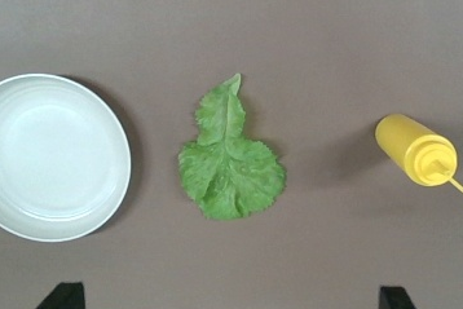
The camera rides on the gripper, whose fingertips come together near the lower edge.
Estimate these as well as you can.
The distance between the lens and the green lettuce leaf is 579 millimetres.
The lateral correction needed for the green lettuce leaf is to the left.
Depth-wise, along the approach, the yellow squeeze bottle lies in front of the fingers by 273 millimetres.
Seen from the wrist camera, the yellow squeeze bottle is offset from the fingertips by 148 millimetres to the right.
